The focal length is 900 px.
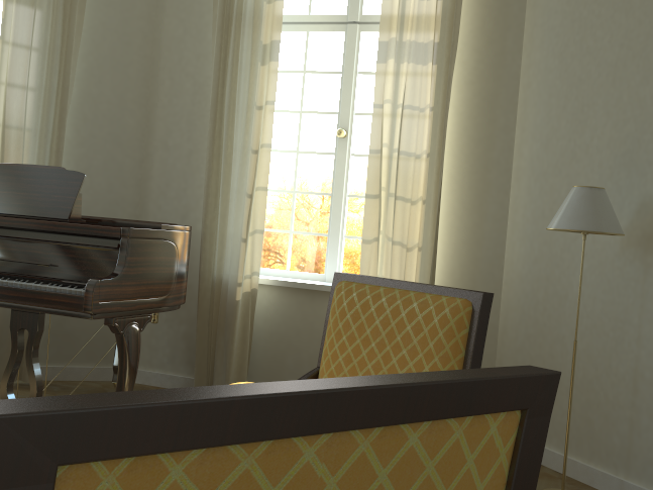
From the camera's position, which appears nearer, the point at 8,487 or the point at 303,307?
the point at 8,487

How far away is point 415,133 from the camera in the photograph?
563 centimetres

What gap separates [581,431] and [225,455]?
14.6ft

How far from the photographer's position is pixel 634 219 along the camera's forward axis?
4600 mm

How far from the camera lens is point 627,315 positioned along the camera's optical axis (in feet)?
15.1

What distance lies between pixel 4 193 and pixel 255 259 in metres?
1.84

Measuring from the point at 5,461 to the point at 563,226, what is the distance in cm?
400

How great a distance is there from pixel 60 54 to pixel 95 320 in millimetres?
1894

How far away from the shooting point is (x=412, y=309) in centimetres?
269

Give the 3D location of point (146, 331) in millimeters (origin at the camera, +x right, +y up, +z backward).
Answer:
(-1305, -630, -6521)

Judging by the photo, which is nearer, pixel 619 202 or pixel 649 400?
pixel 649 400

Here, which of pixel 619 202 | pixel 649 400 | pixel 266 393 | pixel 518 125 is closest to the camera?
pixel 266 393

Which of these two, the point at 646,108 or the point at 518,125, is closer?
the point at 646,108

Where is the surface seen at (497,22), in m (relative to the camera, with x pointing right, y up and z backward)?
(1.08, 1.41, -5.64)

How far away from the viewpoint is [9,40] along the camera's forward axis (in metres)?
5.98

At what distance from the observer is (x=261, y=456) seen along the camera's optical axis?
762 millimetres

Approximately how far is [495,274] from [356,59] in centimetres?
184

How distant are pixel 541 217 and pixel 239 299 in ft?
6.66

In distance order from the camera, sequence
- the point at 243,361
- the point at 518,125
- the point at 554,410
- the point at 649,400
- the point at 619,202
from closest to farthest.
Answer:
the point at 649,400 < the point at 619,202 < the point at 554,410 < the point at 518,125 < the point at 243,361

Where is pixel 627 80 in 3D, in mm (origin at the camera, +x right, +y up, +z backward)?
(1591, 871, -4714)

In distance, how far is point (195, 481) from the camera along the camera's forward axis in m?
0.72

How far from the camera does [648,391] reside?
443 cm

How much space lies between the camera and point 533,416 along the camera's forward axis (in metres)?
1.02
